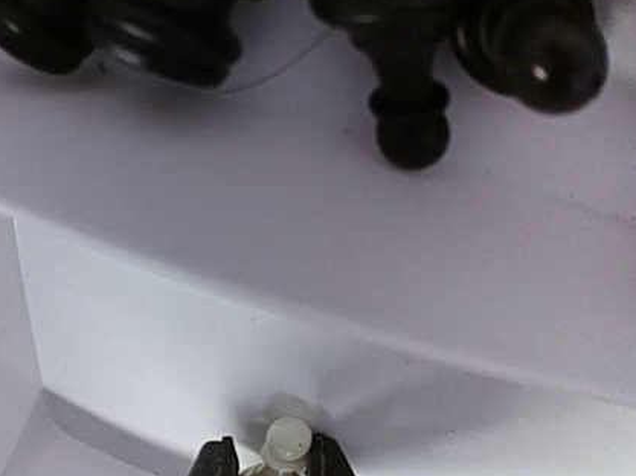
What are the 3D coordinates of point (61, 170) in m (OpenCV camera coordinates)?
(-0.023, -0.006, 0.043)

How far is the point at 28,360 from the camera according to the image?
99 mm

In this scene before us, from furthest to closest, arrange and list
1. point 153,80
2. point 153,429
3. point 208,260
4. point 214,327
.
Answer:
point 153,429
point 214,327
point 153,80
point 208,260

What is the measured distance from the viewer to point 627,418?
0.078m

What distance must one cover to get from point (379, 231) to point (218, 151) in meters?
0.018

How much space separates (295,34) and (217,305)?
45 mm

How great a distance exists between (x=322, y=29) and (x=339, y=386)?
0.188 ft

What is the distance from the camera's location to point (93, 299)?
87 millimetres

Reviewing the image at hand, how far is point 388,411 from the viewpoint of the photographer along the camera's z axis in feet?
0.285

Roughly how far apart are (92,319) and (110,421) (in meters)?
0.034

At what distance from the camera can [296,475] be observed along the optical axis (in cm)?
8.2

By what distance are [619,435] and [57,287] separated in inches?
4.24

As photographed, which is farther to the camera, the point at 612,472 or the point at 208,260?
the point at 612,472

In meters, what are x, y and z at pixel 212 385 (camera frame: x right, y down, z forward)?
(-0.019, 0.027, 0.092)

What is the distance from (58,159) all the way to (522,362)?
43mm

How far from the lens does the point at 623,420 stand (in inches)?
3.10

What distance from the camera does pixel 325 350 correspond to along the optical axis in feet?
0.267

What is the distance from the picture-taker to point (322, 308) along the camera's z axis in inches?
1.44

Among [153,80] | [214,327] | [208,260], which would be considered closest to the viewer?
[208,260]

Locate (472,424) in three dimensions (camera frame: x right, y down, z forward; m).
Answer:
(0.027, 0.033, 0.085)

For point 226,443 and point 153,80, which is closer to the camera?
point 153,80

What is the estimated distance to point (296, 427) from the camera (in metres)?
0.092

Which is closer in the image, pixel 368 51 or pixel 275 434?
pixel 368 51
